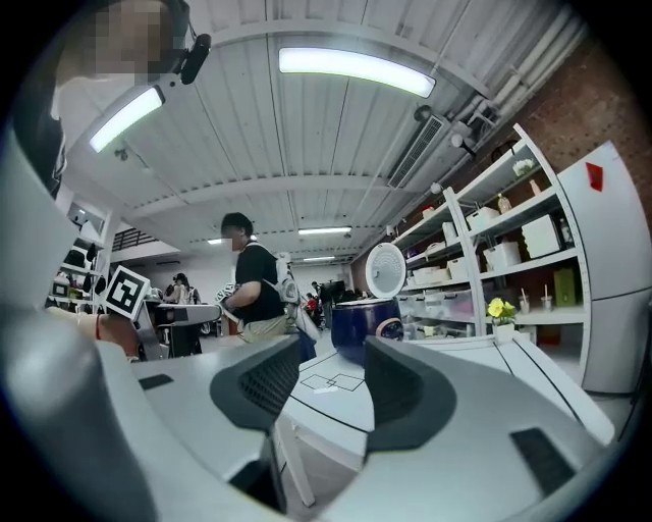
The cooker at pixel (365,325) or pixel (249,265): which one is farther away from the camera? Of the cooker at pixel (365,325) and pixel (249,265), the camera is farther from pixel (249,265).
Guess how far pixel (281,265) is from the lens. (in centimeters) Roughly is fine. From the lens, pixel (281,265) is about 114 cm away.
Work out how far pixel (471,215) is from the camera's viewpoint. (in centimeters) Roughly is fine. Seen from the camera, pixel (471,215) lies at a depth of 115 cm.
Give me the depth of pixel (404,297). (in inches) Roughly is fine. The depth of pixel (404,297) is 87 in.
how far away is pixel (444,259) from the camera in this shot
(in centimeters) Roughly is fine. Seen from the camera, pixel (444,259) lies at a depth of 213 cm.
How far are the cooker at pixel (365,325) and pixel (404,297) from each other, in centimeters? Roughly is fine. Straight-line distance, the cooker at pixel (365,325) to pixel (404,297): 203 cm.
